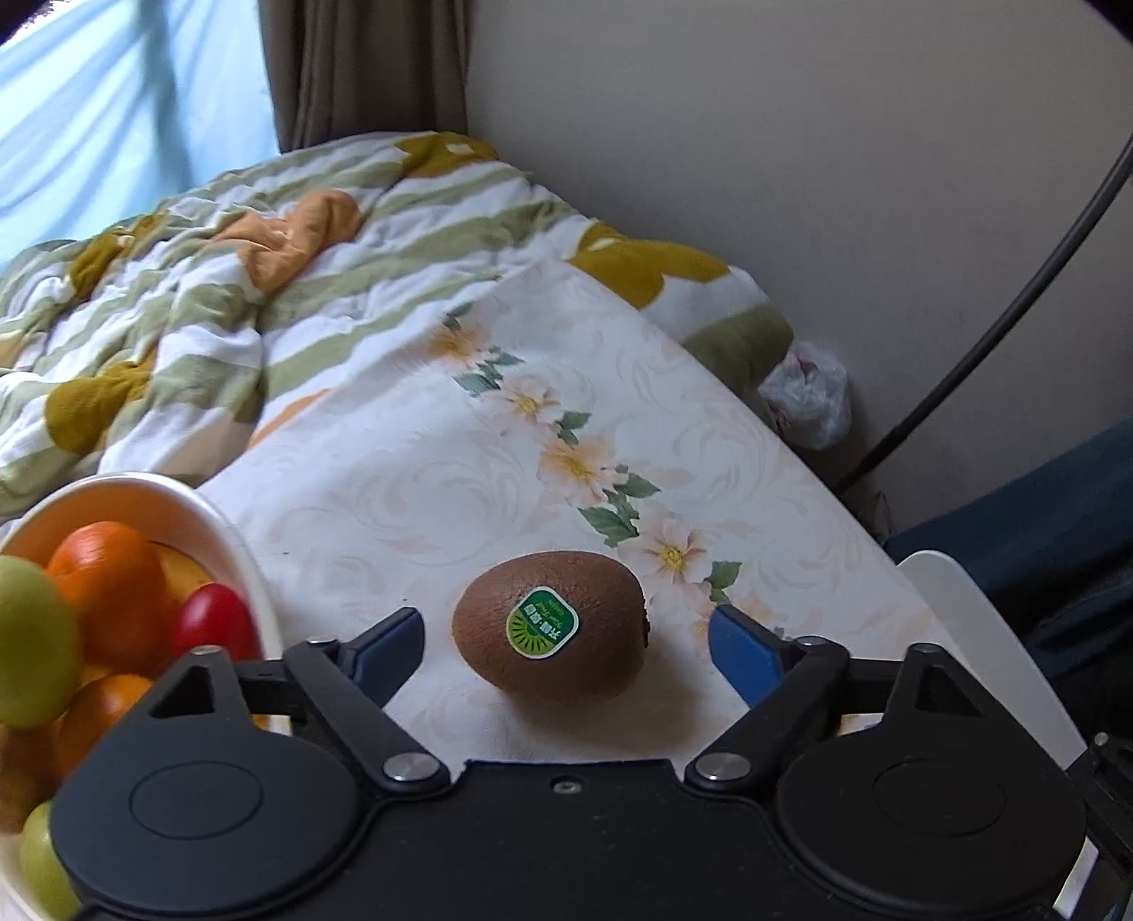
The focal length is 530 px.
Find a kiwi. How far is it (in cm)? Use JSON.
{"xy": [556, 628], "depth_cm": 14.6}
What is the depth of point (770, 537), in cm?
21.4
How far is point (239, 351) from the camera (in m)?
0.46
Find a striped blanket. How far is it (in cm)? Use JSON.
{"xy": [147, 350], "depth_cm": 47.3}
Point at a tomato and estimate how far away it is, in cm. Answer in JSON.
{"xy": [214, 615], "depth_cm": 14.3}
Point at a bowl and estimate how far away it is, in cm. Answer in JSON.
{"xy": [151, 503], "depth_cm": 15.9}
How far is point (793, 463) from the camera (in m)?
0.23
